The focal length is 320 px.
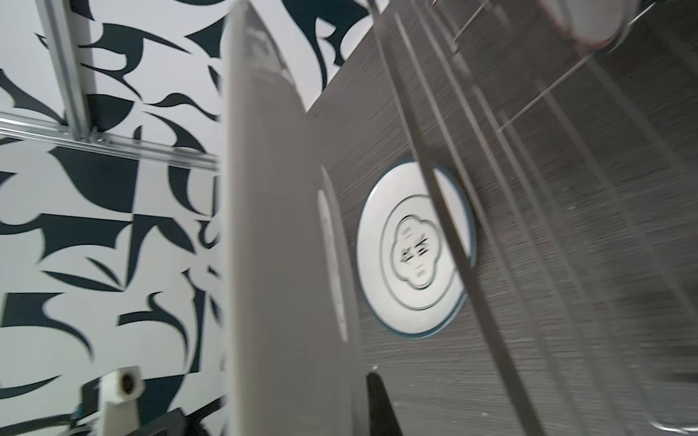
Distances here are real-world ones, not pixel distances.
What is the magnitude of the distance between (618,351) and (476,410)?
0.414 feet

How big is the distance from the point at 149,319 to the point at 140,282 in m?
0.077

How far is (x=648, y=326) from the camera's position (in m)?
0.194

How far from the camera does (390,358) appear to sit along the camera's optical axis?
38.4cm

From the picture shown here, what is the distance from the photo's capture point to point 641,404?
192mm

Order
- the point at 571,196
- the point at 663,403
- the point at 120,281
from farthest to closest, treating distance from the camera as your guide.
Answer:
the point at 120,281 > the point at 571,196 > the point at 663,403

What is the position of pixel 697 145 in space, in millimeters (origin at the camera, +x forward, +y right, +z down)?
(182, 198, -39)

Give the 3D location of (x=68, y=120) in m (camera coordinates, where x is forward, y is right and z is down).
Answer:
(0.604, -0.545, -0.180)

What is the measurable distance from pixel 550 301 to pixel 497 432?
112 mm

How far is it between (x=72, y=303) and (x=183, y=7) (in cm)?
56.1

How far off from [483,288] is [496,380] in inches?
2.78

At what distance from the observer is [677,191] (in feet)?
0.616

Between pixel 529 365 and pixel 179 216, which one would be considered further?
pixel 179 216

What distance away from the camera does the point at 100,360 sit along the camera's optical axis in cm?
61.9

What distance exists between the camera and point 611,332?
0.687ft

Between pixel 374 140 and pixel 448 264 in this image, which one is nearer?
pixel 448 264

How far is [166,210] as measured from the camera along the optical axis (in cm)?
76.1

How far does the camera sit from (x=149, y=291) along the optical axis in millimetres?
697

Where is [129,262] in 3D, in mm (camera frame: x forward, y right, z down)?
(690, -479, 89)

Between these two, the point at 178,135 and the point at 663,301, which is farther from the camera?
the point at 178,135

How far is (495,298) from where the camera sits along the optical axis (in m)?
0.278

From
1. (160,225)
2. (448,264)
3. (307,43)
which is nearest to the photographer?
(448,264)

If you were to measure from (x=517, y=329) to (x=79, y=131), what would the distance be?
0.836m
